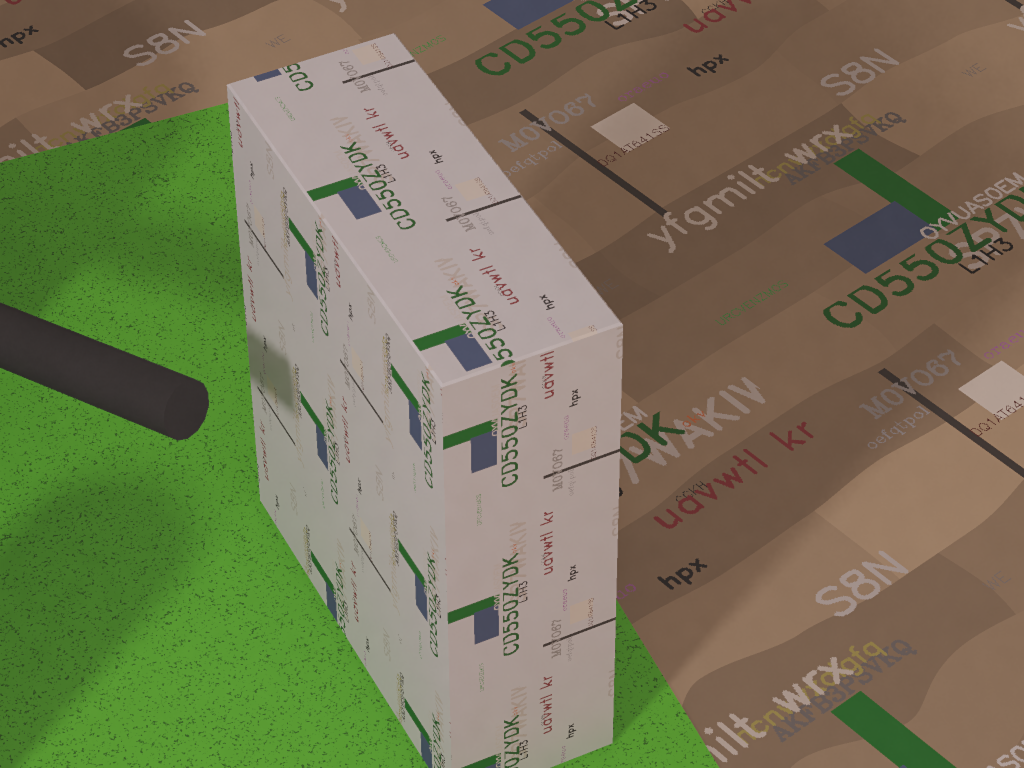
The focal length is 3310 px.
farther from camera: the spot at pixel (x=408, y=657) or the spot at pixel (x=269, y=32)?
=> It's the spot at pixel (x=269, y=32).
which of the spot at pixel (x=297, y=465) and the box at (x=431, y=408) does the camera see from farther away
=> I'd go with the spot at pixel (x=297, y=465).
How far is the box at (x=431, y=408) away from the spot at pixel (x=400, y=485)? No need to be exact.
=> Roughly 6 cm.
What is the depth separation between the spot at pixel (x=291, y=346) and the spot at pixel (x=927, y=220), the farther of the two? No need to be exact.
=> Estimated 23 cm.
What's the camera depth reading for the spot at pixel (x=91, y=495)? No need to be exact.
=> 129 cm, roughly.
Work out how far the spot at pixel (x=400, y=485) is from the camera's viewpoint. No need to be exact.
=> Somewhere near 111 cm.
